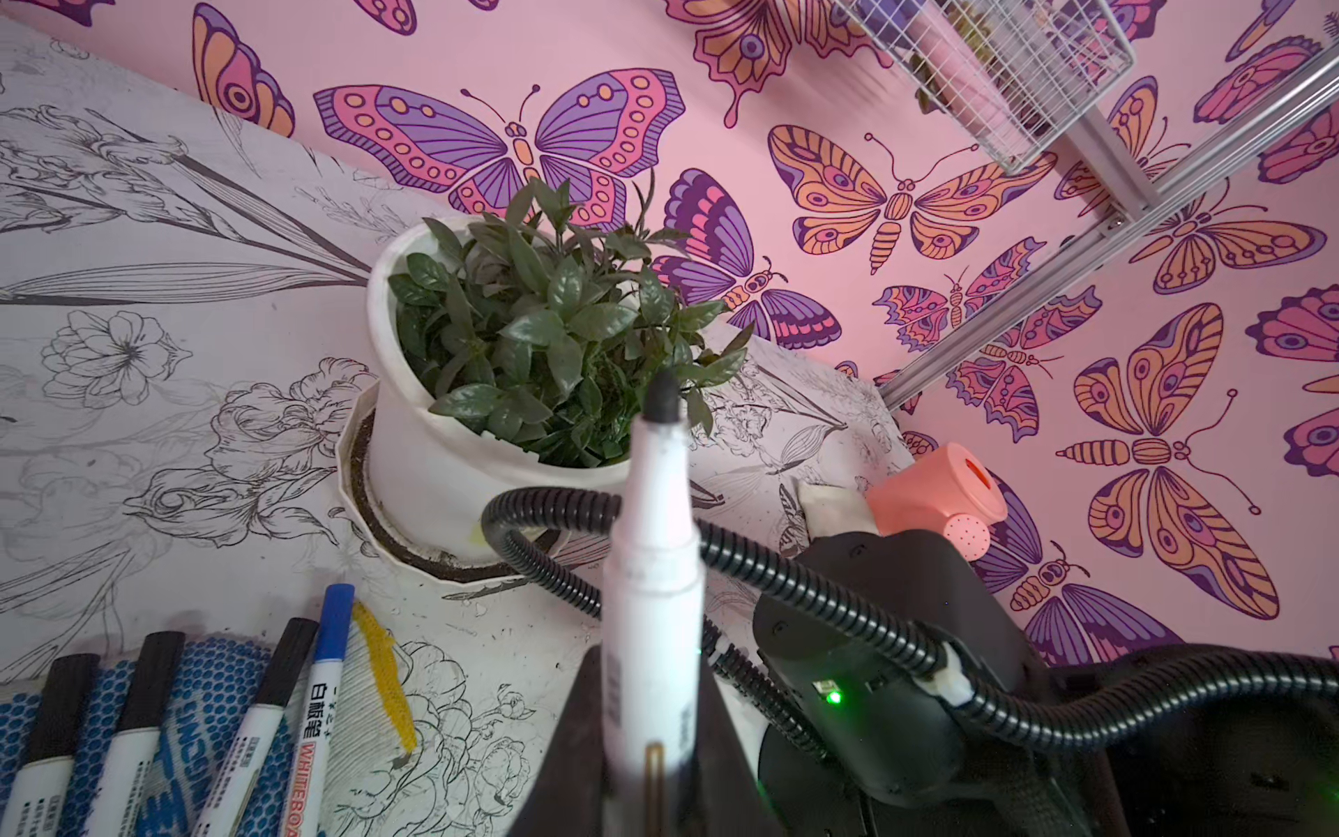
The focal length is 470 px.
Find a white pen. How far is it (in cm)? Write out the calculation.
Pixel: (653, 582)
Opposite edges: (602, 602), (703, 602)
Apparent size = 703 − 602 = 101 px
Physical size ≈ 1.3 cm
Distance = focal length × physical size / apparent size = 470 × 1.3 / 101 = 6.0 cm
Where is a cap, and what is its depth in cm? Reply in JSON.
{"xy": [300, 632], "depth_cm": 22.4}
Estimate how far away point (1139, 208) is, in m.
0.596
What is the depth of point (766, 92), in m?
0.473
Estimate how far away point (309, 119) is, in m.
0.429
